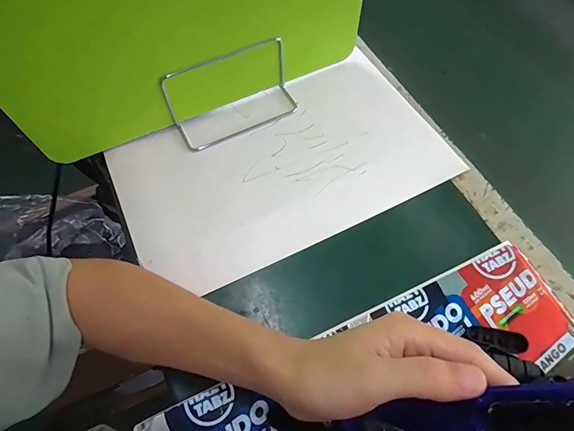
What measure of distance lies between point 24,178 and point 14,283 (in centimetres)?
114.7

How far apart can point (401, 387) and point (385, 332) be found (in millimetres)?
33

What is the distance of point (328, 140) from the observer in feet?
1.47

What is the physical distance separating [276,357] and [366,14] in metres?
0.52

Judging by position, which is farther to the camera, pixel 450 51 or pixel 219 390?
pixel 450 51

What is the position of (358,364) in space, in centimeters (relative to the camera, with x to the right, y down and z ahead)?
(4.1, 8.4, 20.8)

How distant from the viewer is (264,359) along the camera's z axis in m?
0.24

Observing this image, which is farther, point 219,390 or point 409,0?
point 409,0

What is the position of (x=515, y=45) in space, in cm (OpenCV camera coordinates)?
(38.2, -28.5, 61.7)

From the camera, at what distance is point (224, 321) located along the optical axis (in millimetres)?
270

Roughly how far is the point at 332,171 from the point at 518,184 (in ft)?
1.53

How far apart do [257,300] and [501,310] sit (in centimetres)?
22.4

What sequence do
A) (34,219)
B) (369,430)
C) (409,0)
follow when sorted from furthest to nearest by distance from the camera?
(34,219) > (409,0) > (369,430)

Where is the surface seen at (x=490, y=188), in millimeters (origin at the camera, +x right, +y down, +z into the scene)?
(228, -31, 414)

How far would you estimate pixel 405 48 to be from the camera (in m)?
0.61

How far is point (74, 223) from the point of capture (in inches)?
30.58

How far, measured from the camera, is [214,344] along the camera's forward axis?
26.2 centimetres

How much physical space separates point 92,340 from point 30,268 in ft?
0.26

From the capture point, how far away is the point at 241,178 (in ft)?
1.38

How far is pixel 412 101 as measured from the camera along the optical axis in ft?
1.57

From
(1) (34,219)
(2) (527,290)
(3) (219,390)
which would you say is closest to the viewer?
(3) (219,390)

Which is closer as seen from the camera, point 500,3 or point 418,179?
point 418,179

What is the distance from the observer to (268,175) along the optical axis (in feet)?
1.39
